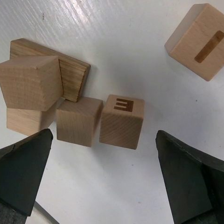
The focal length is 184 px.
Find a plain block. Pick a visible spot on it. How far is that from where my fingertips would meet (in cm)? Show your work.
Where the fingertips would meet: pixel (103, 133), depth ≈ 14.9 cm
Plain block: pixel (79, 121), depth ≈ 13.9 cm
Forward = object depth - fingertip depth = 13.9 - 14.9 = -1.0 cm
Right of the fingertips ≈ -1.8 cm
Down from the fingertips ≈ -1.0 cm
Total distance = √(forward² + right² + down²) = √((-1.0)² + (-1.8)² + (-1.0)²) = 2.3 cm
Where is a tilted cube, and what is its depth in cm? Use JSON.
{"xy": [29, 83], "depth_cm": 11.2}
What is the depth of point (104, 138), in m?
0.143
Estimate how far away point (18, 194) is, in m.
0.099
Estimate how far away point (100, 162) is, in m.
0.196
